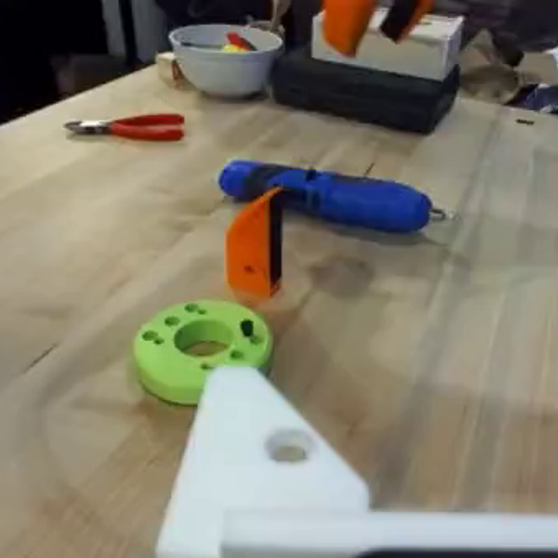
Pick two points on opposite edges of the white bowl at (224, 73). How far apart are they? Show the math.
Physical span ≈ 12.4 cm
Edge pixels: (178, 60), (272, 60)
Apparent span = 272 − 178 = 94 px
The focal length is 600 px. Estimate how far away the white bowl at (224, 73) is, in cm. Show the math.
Distance = focal length × physical span ÷ apparent span = 600 × 12.4 ÷ 94 = 79.1 cm
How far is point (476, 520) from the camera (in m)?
0.105
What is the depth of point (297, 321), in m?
0.450
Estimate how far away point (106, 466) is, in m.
0.332
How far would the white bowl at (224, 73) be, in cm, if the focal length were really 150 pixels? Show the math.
Distance = focal length × physical span ÷ apparent span = 150 × 12.4 ÷ 94 = 19.8 cm
